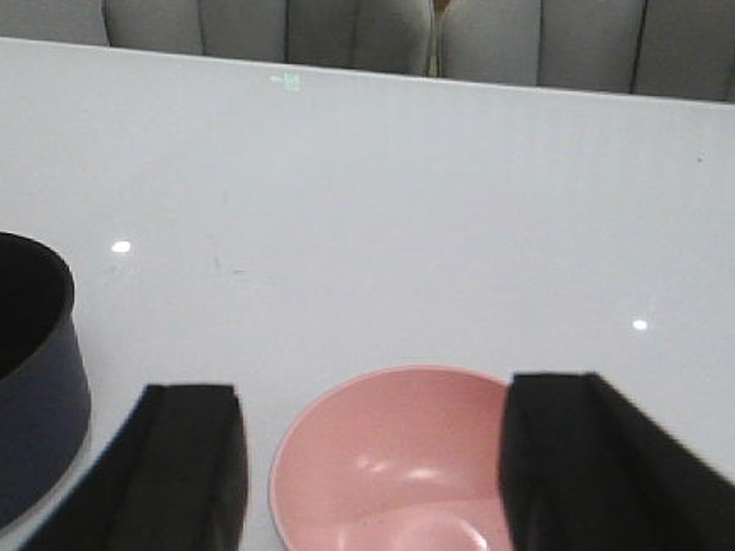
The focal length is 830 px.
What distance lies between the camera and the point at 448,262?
0.59 meters

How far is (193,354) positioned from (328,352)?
8.3cm

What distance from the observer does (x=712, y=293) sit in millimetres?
556

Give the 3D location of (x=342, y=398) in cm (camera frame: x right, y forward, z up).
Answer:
(-1.2, 39.8, -5.7)

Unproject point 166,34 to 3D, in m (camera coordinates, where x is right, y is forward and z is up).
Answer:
(-0.295, 1.195, 0.353)

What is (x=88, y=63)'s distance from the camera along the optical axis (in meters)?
0.95

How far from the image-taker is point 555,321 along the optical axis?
0.53 m

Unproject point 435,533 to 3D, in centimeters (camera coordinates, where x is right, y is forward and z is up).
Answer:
(3.0, 38.8, -11.6)

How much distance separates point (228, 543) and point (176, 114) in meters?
0.76

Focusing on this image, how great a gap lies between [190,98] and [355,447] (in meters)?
0.55

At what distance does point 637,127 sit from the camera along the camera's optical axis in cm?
76.8

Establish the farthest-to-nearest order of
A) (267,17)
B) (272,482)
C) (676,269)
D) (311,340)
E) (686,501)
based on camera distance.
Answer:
(267,17)
(676,269)
(311,340)
(272,482)
(686,501)

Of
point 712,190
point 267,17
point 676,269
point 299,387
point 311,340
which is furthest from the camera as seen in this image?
point 267,17

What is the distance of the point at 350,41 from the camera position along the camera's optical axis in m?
1.17

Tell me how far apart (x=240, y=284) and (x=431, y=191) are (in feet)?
0.62

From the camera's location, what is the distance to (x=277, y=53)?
4.070 ft

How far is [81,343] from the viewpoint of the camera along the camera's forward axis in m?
0.52

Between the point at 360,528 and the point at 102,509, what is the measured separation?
1.021 feet

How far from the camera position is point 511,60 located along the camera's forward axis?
108.2 centimetres

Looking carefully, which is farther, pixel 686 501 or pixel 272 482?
pixel 272 482

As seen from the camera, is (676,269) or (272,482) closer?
(272,482)

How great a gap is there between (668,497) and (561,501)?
12 mm

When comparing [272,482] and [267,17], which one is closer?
[272,482]
